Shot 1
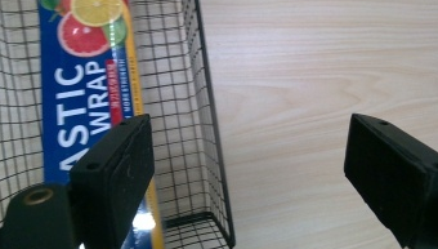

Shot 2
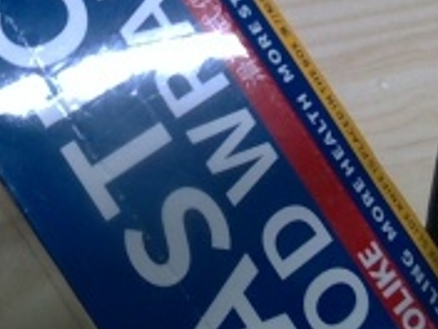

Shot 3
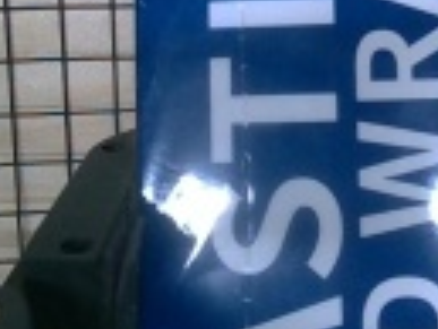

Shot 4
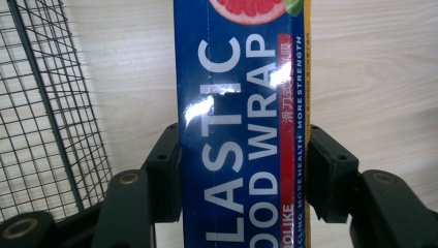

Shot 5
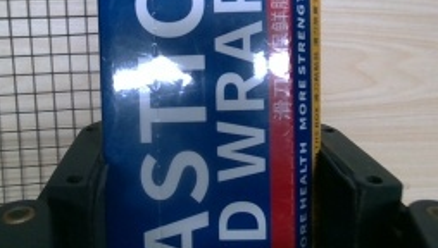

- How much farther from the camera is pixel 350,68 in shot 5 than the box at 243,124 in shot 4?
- 22.9 centimeters
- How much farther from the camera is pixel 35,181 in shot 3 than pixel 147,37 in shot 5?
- 11.5 centimeters
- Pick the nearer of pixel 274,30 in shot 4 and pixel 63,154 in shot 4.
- pixel 274,30 in shot 4
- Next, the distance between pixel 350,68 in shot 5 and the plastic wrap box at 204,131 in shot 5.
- 25.5 centimeters
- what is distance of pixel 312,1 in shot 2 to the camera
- 15.3 centimeters
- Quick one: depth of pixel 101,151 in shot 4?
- 22.4 centimeters
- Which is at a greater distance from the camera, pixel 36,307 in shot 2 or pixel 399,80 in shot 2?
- pixel 399,80 in shot 2
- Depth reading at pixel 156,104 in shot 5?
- 7.9 centimeters
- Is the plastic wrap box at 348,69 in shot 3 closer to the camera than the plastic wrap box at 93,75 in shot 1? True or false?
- true
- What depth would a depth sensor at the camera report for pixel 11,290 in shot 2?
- 11.2 centimeters
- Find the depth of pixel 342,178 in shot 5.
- 7.9 centimeters
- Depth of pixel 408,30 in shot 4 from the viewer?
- 26.4 centimeters
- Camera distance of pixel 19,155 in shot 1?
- 22.8 centimeters
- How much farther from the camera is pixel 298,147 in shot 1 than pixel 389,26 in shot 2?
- 12.2 centimeters
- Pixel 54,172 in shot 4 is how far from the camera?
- 22.0 centimeters
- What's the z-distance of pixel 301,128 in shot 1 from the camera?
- 28.5 centimeters
